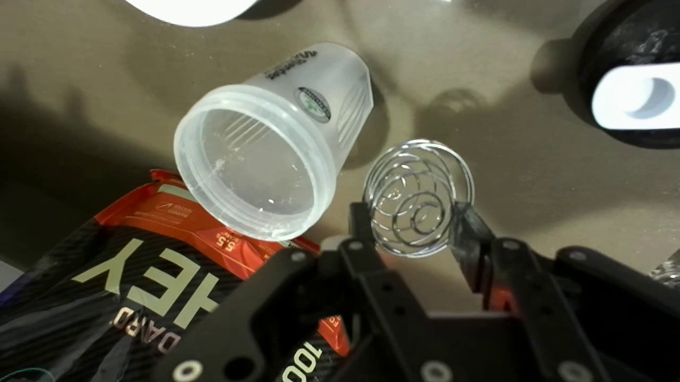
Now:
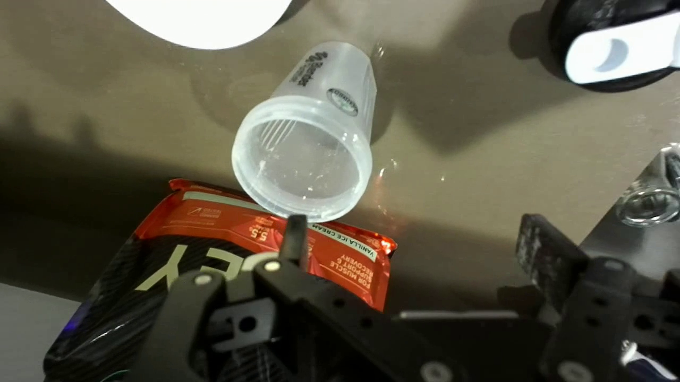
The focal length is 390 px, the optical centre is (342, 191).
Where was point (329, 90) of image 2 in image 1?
[299, 88]
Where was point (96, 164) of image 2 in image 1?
[83, 141]
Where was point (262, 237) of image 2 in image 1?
[229, 247]
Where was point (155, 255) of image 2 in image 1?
[108, 245]
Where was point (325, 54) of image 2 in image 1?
[314, 53]
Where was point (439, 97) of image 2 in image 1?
[442, 124]
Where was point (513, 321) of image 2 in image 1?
on the gripper
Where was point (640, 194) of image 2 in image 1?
[673, 277]
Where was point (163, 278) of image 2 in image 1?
[105, 272]
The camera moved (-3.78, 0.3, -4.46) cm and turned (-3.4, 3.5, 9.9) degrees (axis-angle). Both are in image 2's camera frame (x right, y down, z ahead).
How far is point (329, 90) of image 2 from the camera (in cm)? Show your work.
Match in image 1: (299, 88)
Lens distortion: small
Without the rotation = (299, 88) rotated by (3.4, -3.5, -9.9) degrees = (254, 73)
Disparity in x = 254 − 329 = -75 px
Pixels from centre = 254 − 342 = -88 px
Depth = (focal length × move right − pixels from centre × move ahead) ÷ disparity = (390 × (-3.78) − (-88) × (-4.46)) ÷ (-75) = (-1474.2 − 392.48) ÷ (-75) = -1866.68 ÷ (-75) = 24.9 cm
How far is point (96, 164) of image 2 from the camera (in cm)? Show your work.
Match in image 1: (83, 141)
Lens distortion: small
Without the rotation = (83, 141) rotated by (3.4, -3.5, -9.9) degrees = (38, 165)
Disparity in x = 38 − 96 = -58 px
Pixels from centre = 38 − 342 = -304 px
Depth = (focal length × move right − pixels from centre × move ahead) ÷ disparity = (390 × (-3.78) − (-304) × (-4.46)) ÷ (-58) = (-1474.2 − 1355.84) ÷ (-58) = -2830.04 ÷ (-58) = 48.8 cm
